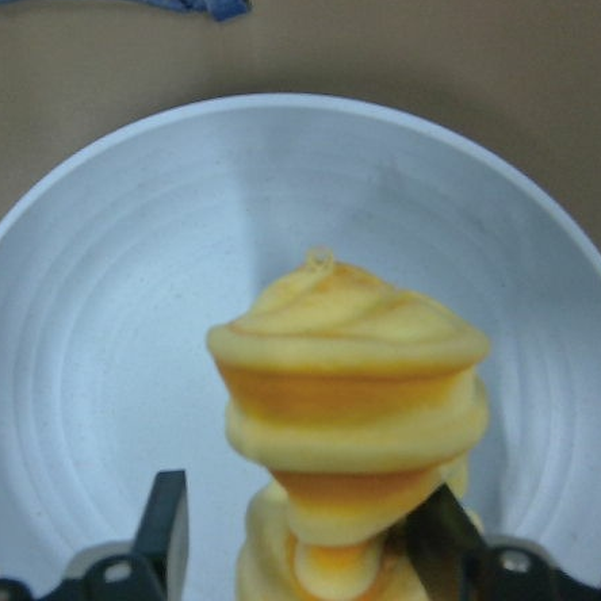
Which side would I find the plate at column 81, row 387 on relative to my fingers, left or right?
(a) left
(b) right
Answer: a
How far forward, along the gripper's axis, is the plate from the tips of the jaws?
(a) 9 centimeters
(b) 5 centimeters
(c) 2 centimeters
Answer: b
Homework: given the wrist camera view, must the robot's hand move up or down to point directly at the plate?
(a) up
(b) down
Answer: a
